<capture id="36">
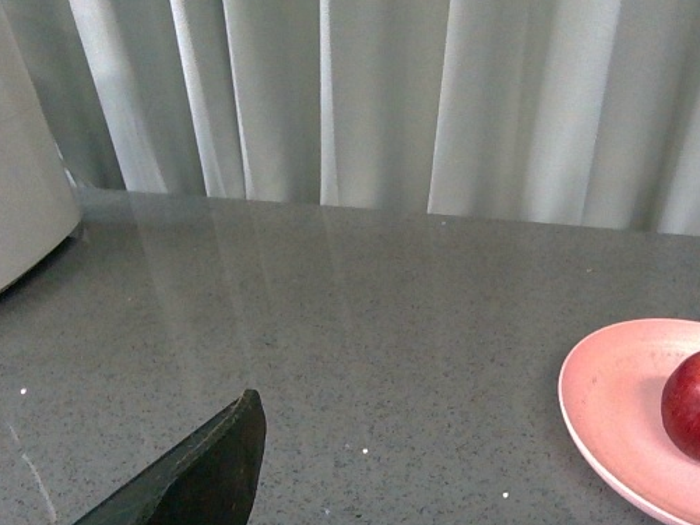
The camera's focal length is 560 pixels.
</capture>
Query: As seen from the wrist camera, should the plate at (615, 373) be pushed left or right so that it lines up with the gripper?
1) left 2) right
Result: 1
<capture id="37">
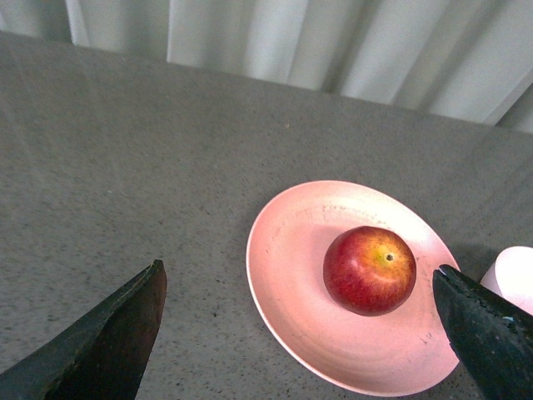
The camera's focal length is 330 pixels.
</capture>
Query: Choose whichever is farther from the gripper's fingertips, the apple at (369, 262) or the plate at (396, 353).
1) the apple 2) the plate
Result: 2
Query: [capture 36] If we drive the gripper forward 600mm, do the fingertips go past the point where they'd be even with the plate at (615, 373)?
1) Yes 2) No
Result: 1
